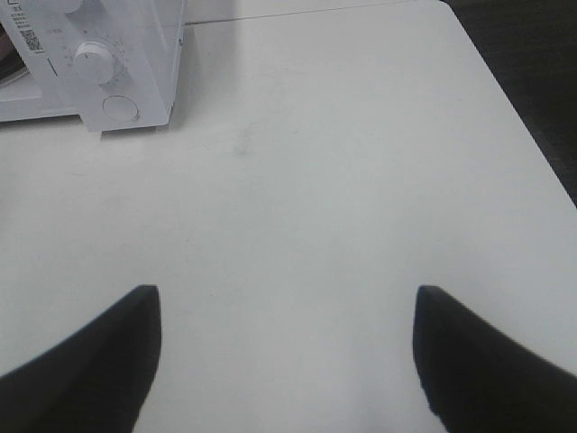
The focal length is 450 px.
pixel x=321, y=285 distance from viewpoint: 39 cm
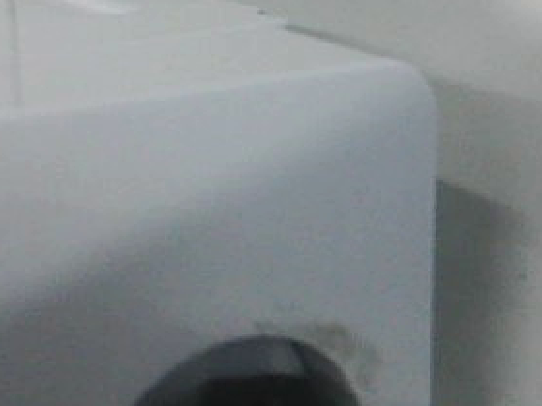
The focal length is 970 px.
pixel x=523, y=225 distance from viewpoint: 13 cm
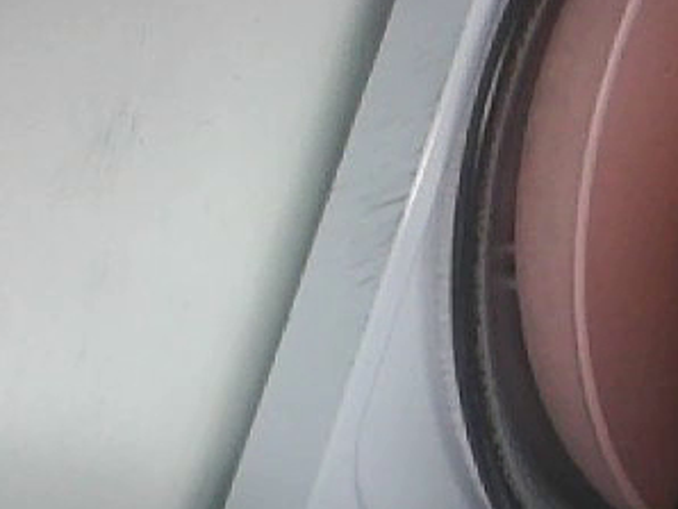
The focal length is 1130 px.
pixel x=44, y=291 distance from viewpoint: 26 cm
